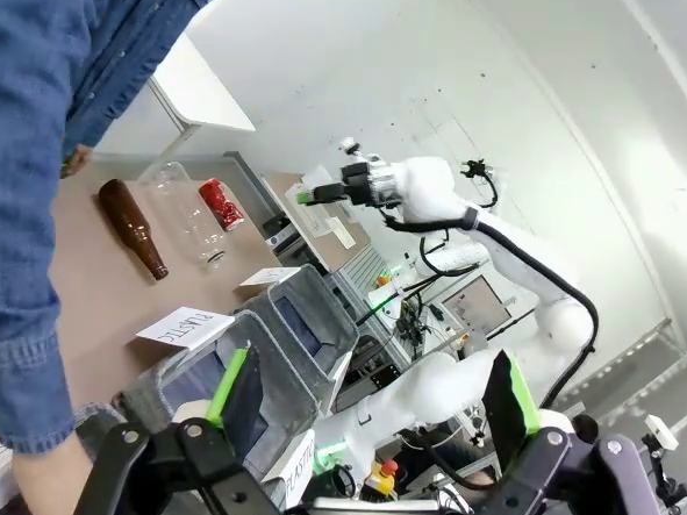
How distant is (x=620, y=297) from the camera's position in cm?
291.1

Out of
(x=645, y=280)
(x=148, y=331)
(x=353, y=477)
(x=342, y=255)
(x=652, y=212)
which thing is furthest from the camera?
(x=645, y=280)

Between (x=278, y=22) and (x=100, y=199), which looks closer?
(x=100, y=199)

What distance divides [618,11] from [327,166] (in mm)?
2437

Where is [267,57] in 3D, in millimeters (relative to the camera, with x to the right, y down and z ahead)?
(-507, -1343, 2590)

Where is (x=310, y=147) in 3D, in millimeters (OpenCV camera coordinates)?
(-266, -905, 3372)

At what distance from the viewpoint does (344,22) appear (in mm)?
2704

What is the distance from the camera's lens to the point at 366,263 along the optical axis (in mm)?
2349

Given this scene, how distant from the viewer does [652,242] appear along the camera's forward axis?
8.458 feet

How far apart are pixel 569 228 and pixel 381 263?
158.0 centimetres

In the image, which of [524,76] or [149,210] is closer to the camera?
[149,210]

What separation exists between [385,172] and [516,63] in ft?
8.81

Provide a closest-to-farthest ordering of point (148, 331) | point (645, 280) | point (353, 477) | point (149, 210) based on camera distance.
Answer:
point (148, 331), point (149, 210), point (353, 477), point (645, 280)

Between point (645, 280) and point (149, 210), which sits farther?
point (645, 280)

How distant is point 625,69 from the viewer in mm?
1792

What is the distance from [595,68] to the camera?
2069mm

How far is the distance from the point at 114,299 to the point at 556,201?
3.14 metres

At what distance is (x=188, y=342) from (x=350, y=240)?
1.86m

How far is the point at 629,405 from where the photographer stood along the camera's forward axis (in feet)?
8.05

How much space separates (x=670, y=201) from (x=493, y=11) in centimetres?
192.0

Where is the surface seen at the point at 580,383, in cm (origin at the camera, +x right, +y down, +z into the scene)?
(200.6, 106.0, 307.3)

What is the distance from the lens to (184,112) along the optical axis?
1.19 m

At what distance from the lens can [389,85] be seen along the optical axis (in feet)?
10.27
